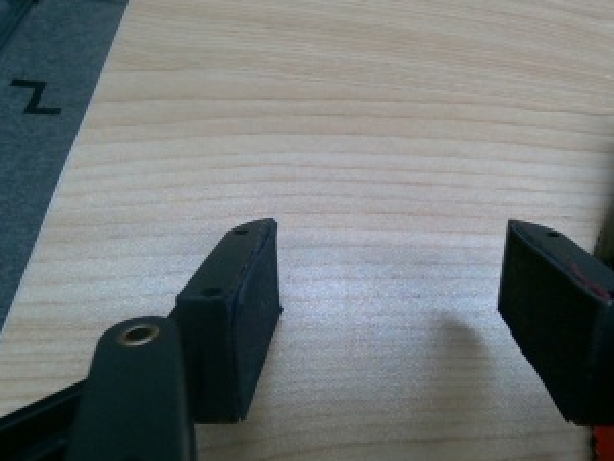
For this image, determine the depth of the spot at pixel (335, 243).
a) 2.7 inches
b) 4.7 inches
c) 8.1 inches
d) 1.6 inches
b)
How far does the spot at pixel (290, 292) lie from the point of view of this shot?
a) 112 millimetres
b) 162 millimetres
a)
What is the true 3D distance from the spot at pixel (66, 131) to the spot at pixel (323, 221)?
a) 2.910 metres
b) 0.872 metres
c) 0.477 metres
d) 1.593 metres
b)
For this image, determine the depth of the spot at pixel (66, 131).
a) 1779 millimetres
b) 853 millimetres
b)
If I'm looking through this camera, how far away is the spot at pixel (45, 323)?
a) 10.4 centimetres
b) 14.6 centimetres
a)
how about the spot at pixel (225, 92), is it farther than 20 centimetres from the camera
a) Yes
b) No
b)
